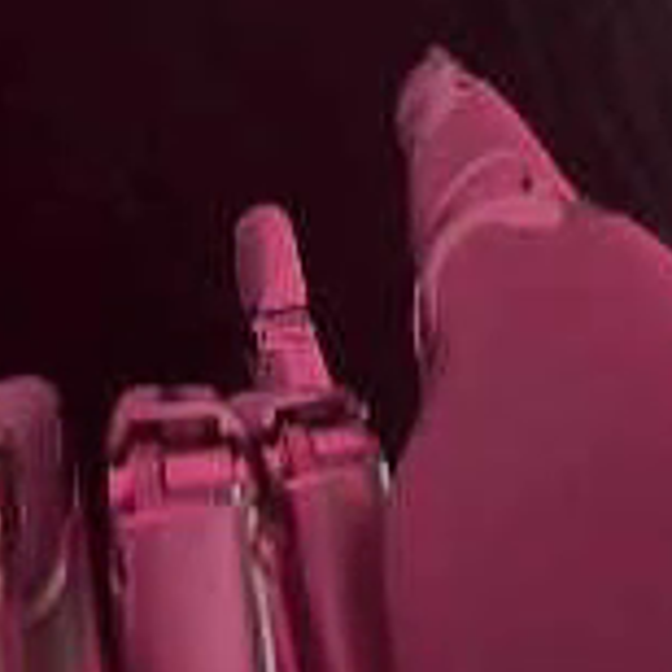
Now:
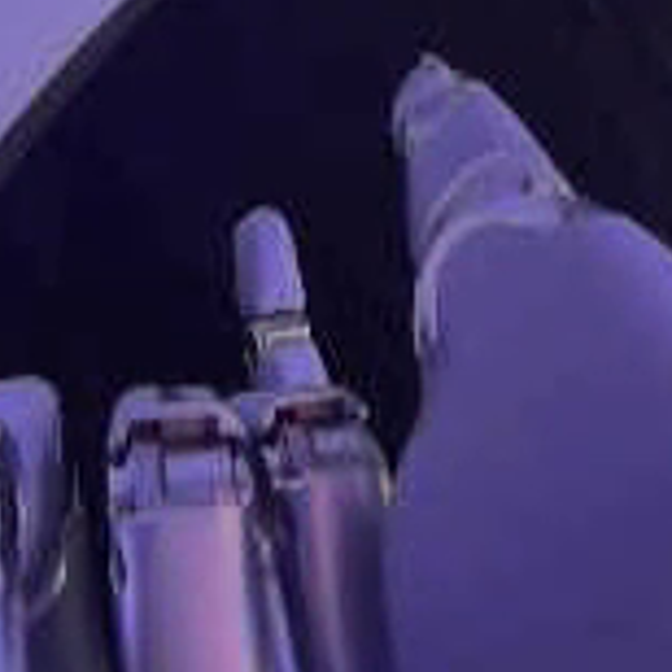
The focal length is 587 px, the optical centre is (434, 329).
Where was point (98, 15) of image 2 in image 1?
out of view
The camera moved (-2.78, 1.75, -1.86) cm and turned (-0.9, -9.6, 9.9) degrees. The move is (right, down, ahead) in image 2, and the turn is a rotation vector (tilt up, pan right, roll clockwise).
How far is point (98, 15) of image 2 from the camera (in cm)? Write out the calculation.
Same point in image 1: out of view, so can't triangulate
Depth ≈ 20.5 cm
